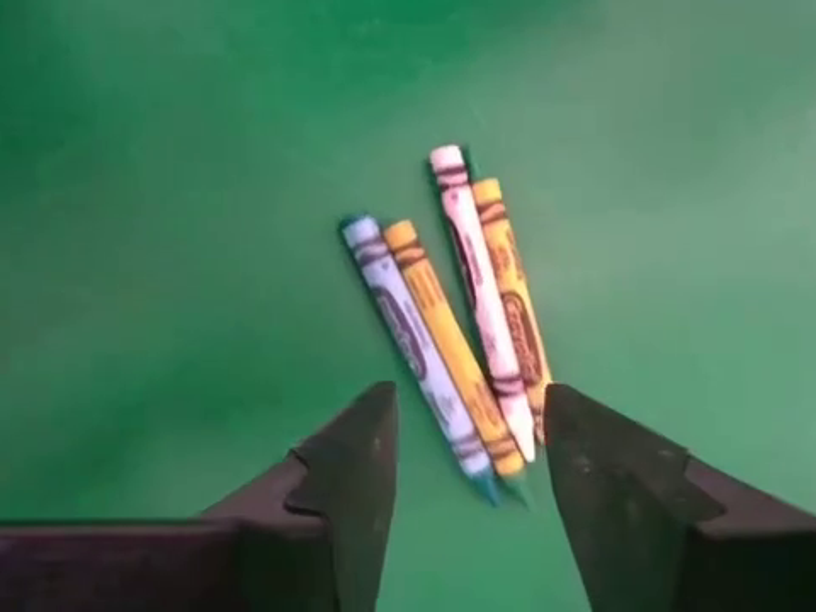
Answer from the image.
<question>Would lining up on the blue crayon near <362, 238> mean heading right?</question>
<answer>No.</answer>
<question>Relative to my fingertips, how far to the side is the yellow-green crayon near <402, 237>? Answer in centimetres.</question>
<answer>Left by 1.6 cm.</answer>
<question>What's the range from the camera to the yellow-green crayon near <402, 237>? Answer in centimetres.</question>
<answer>14.8 cm.</answer>
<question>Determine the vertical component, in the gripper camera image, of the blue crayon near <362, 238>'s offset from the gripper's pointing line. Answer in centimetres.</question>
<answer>Up by 2.4 cm.</answer>
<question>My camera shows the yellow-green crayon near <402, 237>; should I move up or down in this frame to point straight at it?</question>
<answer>Up.</answer>
